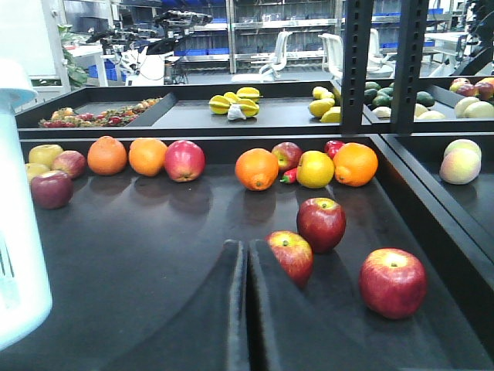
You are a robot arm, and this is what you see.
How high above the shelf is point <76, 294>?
0.0 inches
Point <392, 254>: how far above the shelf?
2.9 inches
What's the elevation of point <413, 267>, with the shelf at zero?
2.8 inches
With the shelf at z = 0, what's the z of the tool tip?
11.1 inches
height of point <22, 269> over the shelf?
8.8 inches
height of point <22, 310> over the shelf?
8.0 inches
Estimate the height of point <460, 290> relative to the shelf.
0.9 inches
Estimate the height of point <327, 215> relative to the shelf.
2.8 inches
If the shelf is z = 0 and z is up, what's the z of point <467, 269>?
2.3 inches
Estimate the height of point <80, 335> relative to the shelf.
0.0 inches
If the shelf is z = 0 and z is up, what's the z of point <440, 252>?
1.4 inches
